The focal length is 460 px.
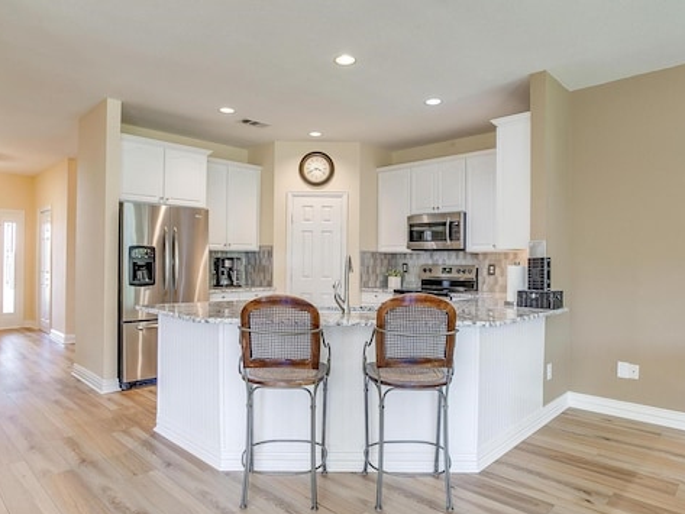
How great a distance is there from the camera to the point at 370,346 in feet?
8.67

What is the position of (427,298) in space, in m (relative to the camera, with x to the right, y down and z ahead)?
(0.41, 0.20, 2.23)

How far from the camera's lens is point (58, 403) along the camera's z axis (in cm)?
382

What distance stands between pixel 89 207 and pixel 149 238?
2.48ft

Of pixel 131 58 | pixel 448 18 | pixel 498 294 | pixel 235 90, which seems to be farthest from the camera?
pixel 498 294

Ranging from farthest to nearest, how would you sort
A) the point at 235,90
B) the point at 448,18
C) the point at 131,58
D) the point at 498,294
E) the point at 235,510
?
1. the point at 498,294
2. the point at 235,90
3. the point at 131,58
4. the point at 448,18
5. the point at 235,510

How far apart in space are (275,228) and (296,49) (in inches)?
104

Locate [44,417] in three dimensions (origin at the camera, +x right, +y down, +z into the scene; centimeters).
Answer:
(-225, 121, 345)

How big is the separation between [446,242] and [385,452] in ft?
9.50

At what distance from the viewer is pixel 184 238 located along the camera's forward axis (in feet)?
15.0

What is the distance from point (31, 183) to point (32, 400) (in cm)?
553

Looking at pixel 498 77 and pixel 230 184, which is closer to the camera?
pixel 498 77

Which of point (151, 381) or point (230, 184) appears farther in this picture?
point (230, 184)

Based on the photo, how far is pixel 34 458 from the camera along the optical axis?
2745 mm

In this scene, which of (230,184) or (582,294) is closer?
(582,294)

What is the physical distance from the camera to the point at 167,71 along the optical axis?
3564 millimetres

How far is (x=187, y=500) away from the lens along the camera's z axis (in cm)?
227

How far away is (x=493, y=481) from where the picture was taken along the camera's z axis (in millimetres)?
2497

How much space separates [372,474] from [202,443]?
3.45ft

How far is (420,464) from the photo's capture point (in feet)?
8.48

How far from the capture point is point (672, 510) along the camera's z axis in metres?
2.21

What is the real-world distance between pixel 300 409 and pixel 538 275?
2026 millimetres

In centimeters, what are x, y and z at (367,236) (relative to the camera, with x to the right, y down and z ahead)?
(30, -24, 561)
